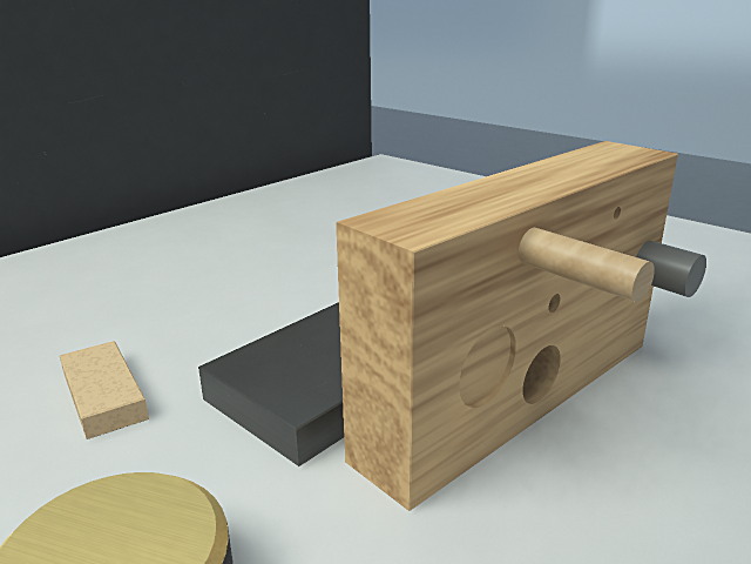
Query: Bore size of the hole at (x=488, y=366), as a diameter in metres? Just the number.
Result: 0.04
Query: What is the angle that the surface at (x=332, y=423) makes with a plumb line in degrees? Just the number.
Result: 0
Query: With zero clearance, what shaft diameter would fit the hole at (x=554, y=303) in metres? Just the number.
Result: 0.01
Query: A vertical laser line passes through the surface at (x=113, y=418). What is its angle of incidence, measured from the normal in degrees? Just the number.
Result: 90
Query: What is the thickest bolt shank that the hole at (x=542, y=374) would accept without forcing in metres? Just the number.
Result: 0.03
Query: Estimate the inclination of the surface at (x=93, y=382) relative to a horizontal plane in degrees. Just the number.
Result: 0
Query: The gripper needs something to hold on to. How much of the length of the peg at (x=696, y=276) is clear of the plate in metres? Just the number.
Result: 0.03
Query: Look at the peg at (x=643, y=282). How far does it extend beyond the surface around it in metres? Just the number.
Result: 0.05
